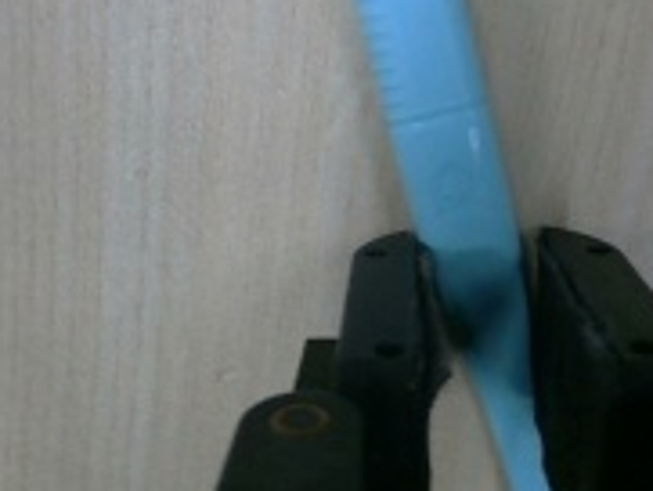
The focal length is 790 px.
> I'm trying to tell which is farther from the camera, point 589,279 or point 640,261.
point 640,261
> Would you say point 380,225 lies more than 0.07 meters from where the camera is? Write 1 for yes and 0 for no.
1
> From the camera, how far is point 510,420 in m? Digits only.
0.091
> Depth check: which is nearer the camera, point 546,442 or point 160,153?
point 546,442
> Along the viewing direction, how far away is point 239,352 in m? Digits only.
0.114
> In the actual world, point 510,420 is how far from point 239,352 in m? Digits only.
0.041
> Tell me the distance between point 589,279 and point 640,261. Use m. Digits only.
0.029
